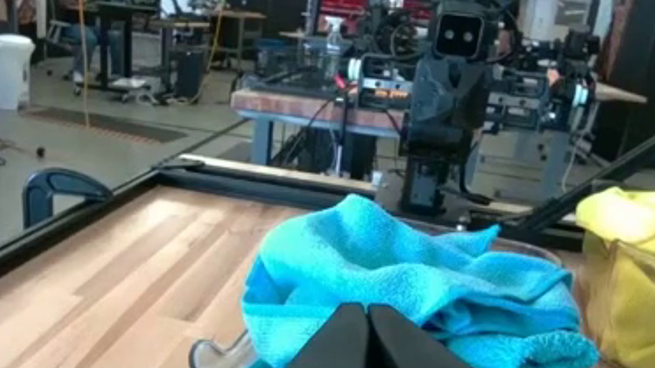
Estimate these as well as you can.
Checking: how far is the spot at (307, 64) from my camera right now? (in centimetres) 216.4
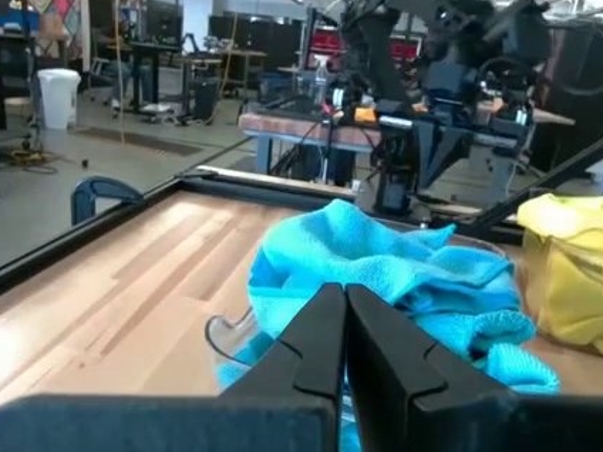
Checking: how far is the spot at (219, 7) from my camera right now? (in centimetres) 473.8
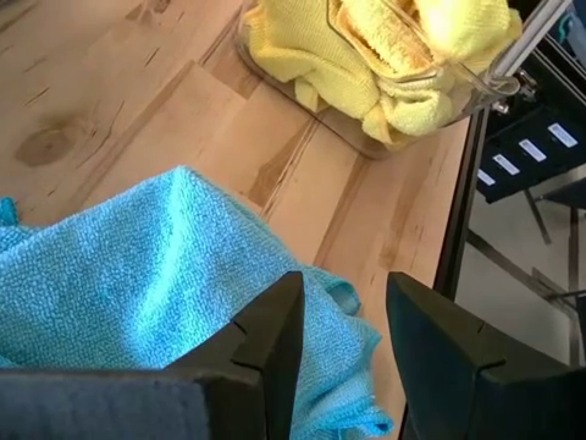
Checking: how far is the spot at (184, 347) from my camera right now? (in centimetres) 17.6
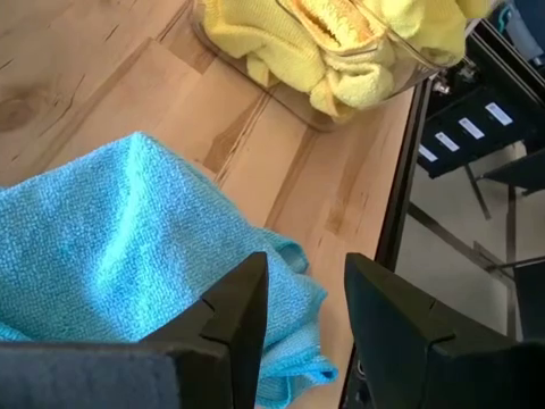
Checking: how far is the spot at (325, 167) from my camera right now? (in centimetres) 29.6
